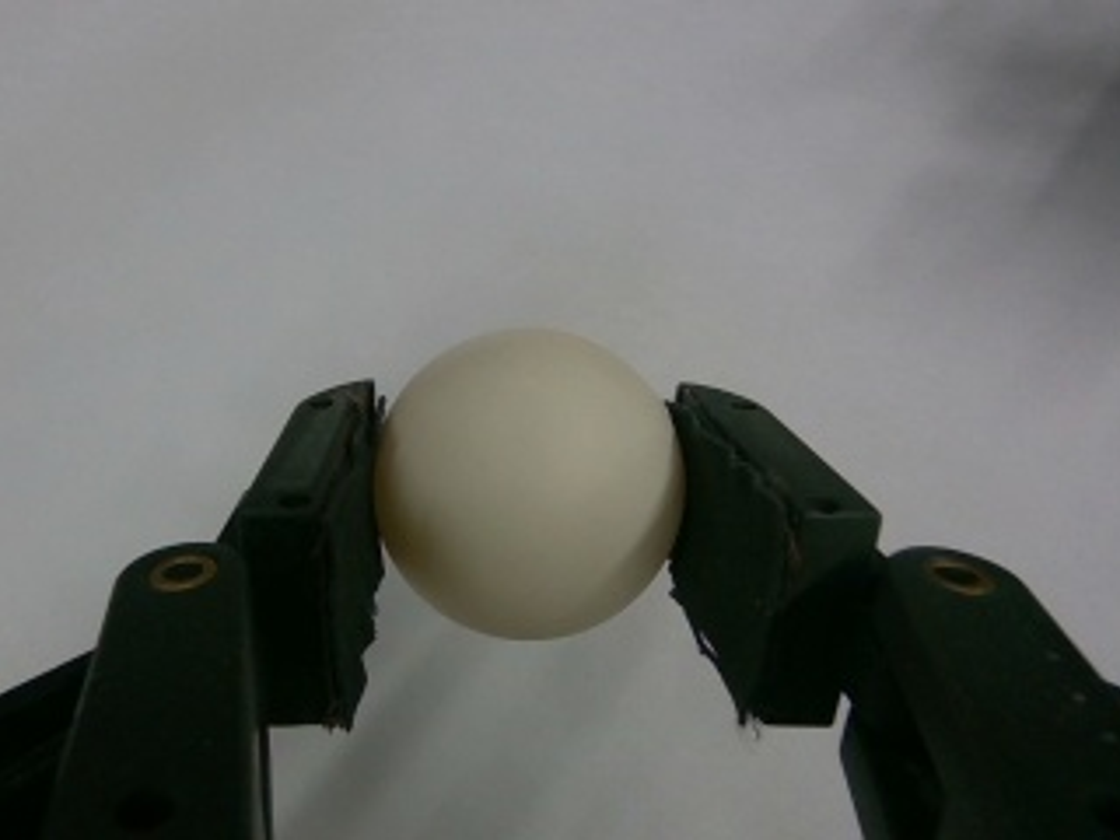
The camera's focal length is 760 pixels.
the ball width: 0.03 m
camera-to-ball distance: 0.08 m
